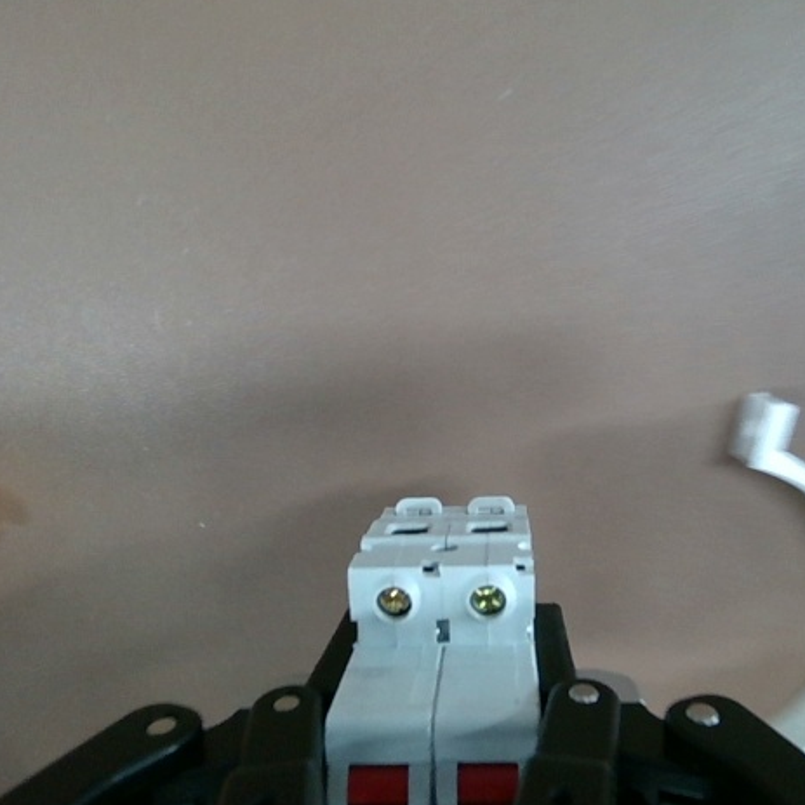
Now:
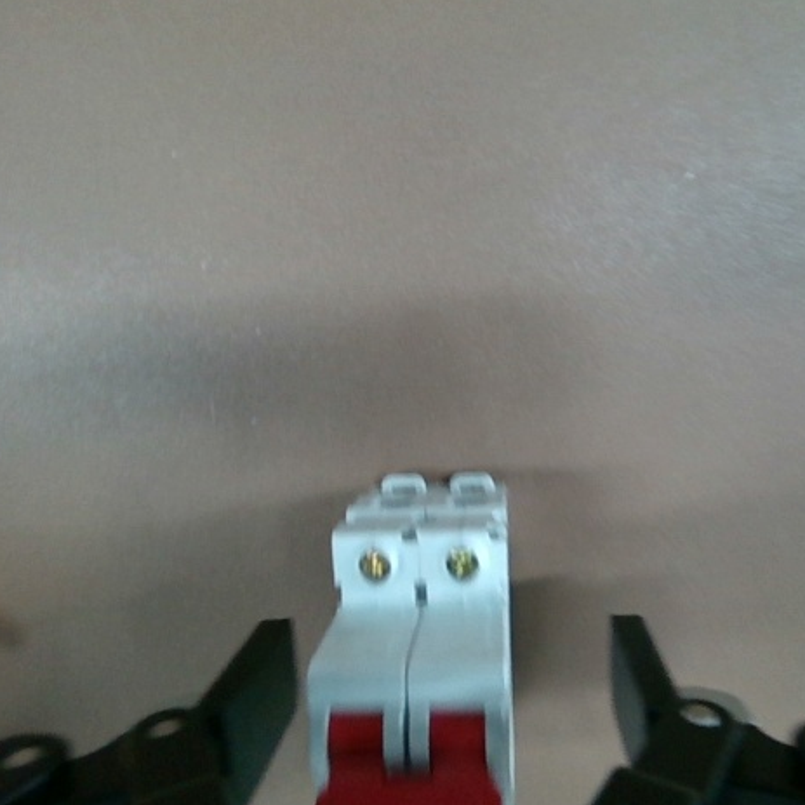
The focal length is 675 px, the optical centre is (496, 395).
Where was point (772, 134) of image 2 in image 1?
[562, 59]
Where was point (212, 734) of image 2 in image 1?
on the gripper
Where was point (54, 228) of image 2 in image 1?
[23, 188]
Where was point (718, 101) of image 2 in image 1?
[517, 37]
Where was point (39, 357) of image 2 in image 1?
[21, 290]
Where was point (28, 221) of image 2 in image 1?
[3, 184]
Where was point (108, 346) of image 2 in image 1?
[73, 277]
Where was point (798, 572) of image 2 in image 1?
[628, 410]
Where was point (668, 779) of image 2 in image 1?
on the gripper
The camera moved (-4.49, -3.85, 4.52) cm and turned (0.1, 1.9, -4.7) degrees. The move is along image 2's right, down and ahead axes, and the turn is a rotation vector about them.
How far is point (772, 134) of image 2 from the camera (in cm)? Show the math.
Match in image 1: (562, 59)
Lens distortion: small
With the camera's turn undone = (562, 59) rotated by (-0.1, -1.9, 4.7) degrees = (567, 67)
Parallax in x = 567 - 772 = -205 px
Pixels from centre = 567 - 496 = 71 px
Depth = (focal length · move right - pixels from centre · move ahead) / parallax = (675 · (-4.49) - 71 · 4.52) / (-205) = (-3030.75 - 320.92) / (-205) = -3351.67 / (-205) = 16.3 cm
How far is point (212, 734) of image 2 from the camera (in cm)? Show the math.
Match in image 1: it moves with the camera, so can't triangulate
Depth ≈ 11.5 cm
